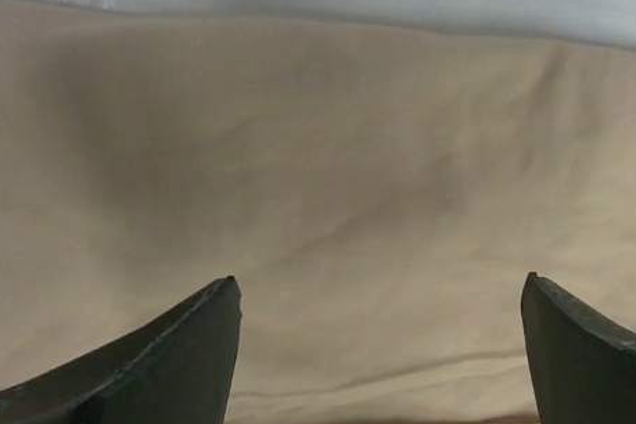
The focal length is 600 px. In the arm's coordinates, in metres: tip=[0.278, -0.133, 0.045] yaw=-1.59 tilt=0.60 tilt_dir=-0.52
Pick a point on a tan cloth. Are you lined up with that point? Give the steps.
Tan cloth: at (63, 160)
Going straight down, the gripper lands at: (344, 236)
Offset right in the picture ~ -0.072 m
Offset up in the picture ~ 0.031 m
Picture right, in the arm's axes = (cos(yaw), sin(yaw)) = (cos(-1.59), sin(-1.59)) = (-0.019, -1.000)
Picture up, in the arm's axes = (-sin(yaw), cos(yaw)) = (1.000, -0.019)
Move = offset right * picture right + offset up * picture up = -0.072 * (-0.019, -1.000) + 0.031 * (1.000, -0.019) = (0.032, 0.071) m
Target = tip + move = (0.278, -0.133) + (0.032, 0.071) = (0.310, -0.062) m
Distance to move = sqrt(0.032**2 + 0.071**2) = 0.078 m
Lined up (within 0.02 m)? 0.078 >= 0.02, so no
